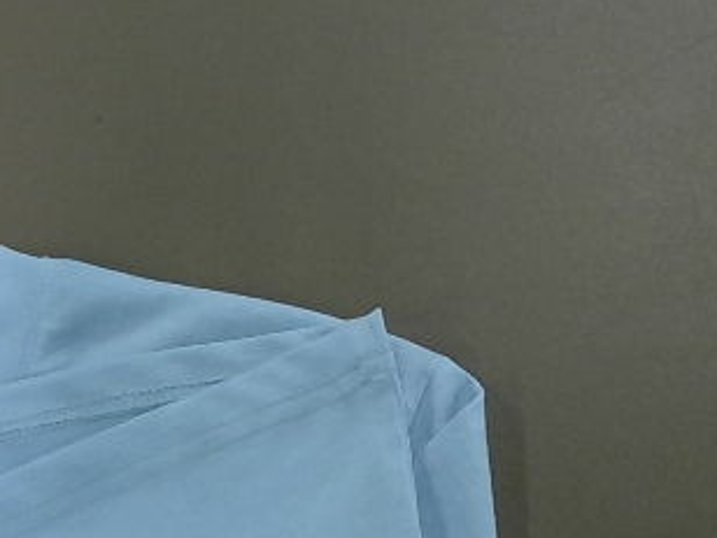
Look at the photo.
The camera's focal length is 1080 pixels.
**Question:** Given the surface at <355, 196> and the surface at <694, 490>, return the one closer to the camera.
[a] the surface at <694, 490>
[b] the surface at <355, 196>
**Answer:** a

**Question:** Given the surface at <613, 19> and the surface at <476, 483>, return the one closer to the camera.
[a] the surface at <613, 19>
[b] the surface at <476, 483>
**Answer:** b

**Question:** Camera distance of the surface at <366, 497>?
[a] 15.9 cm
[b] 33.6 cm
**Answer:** b

